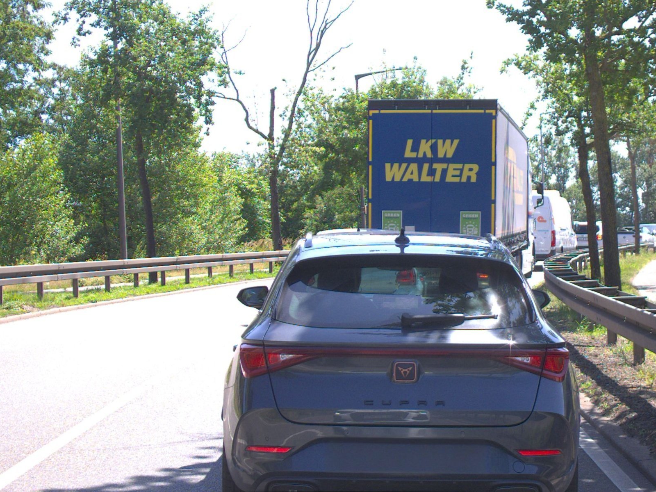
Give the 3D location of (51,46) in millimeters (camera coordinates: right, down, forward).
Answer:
(-12052, -8641, 61226)

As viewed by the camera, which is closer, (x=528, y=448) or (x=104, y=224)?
(x=528, y=448)

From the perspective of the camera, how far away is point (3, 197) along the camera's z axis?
4894 centimetres

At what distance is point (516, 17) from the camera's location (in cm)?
2258

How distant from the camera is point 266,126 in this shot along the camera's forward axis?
4607cm

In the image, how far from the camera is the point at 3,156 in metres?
50.7

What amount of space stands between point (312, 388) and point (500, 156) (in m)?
21.7

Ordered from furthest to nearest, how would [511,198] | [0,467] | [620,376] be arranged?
1. [511,198]
2. [620,376]
3. [0,467]

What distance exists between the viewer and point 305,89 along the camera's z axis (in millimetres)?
45780

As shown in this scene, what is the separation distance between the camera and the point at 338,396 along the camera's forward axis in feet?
19.3

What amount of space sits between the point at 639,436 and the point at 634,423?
1.81 ft

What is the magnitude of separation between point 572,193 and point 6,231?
70.0 ft

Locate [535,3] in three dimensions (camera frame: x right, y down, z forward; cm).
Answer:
(336, -390, 2271)

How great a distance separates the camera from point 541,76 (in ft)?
102

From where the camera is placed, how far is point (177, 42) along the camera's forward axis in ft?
115

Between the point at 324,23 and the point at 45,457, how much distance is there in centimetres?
3796

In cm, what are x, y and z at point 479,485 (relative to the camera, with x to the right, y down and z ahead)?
(63, 99, 586)

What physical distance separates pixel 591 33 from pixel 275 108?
80.4 feet

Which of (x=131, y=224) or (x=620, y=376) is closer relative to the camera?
(x=620, y=376)

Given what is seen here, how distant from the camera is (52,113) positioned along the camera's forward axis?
59556 millimetres

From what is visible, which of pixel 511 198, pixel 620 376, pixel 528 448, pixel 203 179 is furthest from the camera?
pixel 203 179

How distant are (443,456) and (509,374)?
1.44ft
